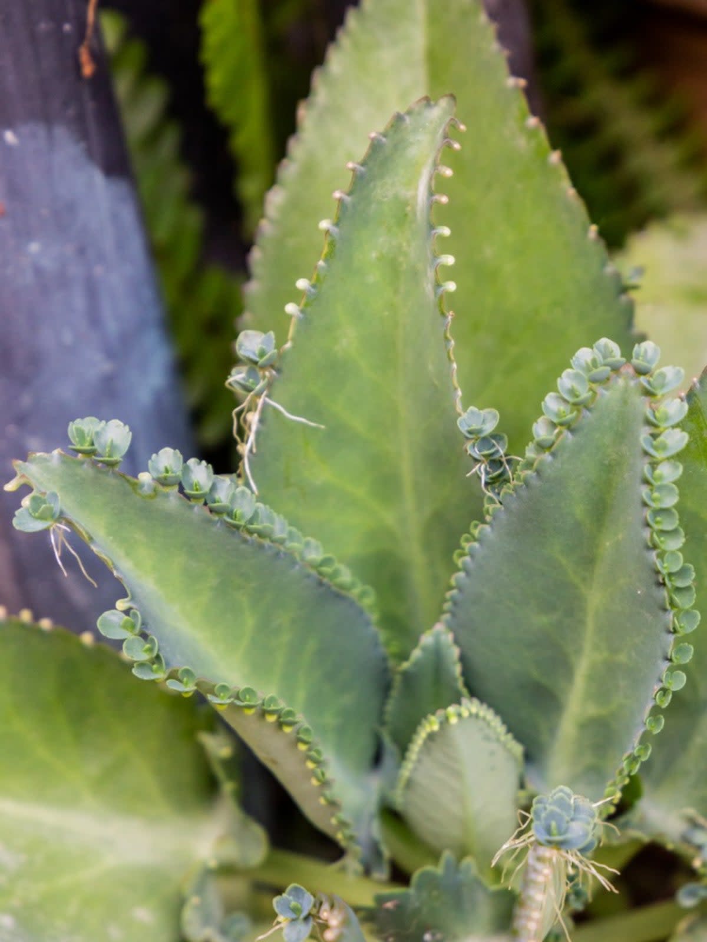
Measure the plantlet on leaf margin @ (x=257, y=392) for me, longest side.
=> 2.9 cm
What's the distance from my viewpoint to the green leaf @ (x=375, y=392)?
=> 28.9 cm
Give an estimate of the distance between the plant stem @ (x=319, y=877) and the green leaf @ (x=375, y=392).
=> 10.2 cm
